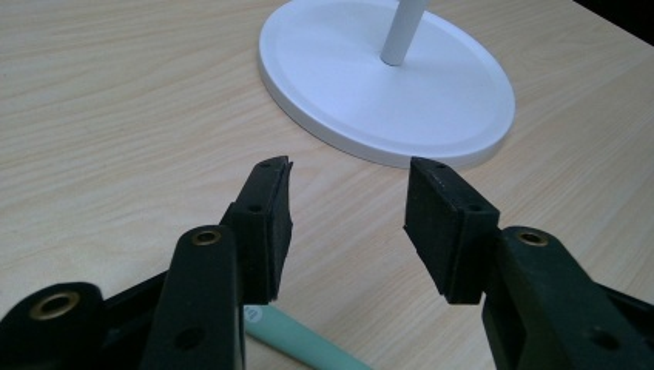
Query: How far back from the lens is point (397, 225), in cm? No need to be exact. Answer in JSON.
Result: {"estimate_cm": 19}
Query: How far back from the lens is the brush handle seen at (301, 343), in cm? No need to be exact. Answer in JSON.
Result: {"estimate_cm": 14}
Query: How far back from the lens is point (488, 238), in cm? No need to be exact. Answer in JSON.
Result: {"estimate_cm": 8}
